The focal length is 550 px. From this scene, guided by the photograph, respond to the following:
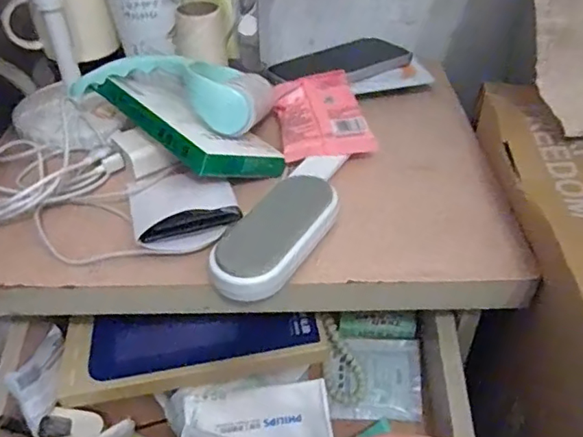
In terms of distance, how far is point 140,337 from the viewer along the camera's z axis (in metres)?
0.490

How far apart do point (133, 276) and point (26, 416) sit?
0.526 feet

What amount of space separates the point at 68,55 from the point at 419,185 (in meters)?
0.342

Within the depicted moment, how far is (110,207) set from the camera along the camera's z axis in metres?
0.446

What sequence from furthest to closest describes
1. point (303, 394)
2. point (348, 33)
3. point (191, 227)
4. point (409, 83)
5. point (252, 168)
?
point (348, 33) > point (409, 83) > point (303, 394) > point (252, 168) > point (191, 227)

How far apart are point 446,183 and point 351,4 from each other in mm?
285

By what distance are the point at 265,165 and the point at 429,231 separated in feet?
0.461

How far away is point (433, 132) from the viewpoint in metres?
0.518

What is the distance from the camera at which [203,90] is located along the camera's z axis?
16.69 inches

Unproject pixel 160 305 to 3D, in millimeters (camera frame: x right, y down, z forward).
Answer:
(-94, 62, 389)

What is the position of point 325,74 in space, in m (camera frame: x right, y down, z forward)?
(0.033, -0.139, 0.527)

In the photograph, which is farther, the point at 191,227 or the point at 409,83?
the point at 409,83

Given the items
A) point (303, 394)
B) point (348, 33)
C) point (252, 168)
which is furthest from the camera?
point (348, 33)

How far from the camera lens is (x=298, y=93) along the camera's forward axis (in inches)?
20.37

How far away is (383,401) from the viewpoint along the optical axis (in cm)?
48.5

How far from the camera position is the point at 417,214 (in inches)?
16.99

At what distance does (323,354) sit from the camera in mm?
464

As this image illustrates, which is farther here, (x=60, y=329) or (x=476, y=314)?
(x=60, y=329)

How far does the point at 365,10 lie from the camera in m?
0.638

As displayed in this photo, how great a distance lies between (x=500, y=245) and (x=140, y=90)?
12.43 inches

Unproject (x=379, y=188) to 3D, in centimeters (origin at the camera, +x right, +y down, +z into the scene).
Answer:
(7.3, -2.5, 45.5)

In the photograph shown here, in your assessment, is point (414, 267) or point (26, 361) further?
point (26, 361)

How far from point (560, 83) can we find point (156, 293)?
339 mm
